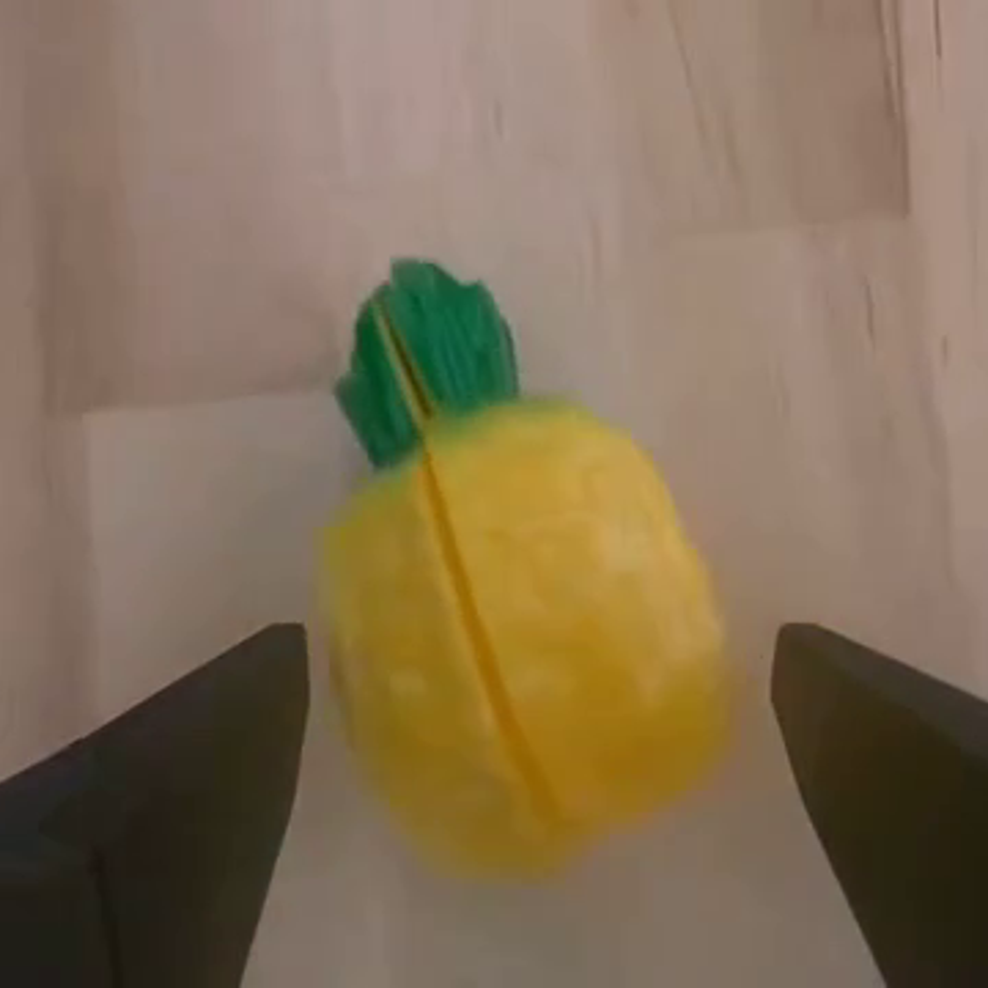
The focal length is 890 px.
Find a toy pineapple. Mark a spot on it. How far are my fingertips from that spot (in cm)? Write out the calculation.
Where the fingertips would meet: pixel (556, 650), depth: about 10.9 cm
Toy pineapple: pixel (522, 632), depth: about 9.5 cm
Forward = object depth - fingertip depth = 9.5 - 10.9 = -1.4 cm
Right of the fingertips: about -0.5 cm
Down from the fingertips: about -0.4 cm
Straight-line distance = sqrt(forward^2 + right^2 + down^2) = sqrt((-1.4)^2 + (-0.5)^2 + (-0.4)^2) = 1.5 cm
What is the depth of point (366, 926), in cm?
13.2
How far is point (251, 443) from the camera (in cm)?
13.8
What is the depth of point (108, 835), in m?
0.059
